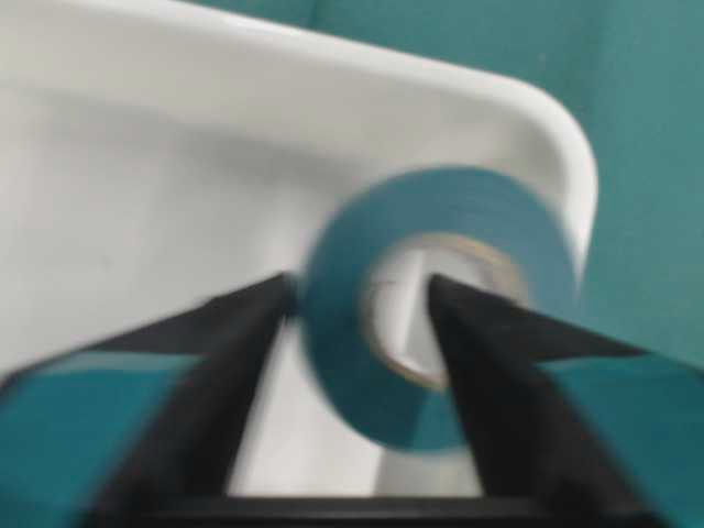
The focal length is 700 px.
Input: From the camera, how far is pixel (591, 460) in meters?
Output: 0.087 m
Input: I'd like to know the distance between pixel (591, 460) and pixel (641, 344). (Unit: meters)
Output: 0.157 m
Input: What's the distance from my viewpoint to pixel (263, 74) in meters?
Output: 0.203 m
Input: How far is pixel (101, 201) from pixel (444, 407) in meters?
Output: 0.142 m
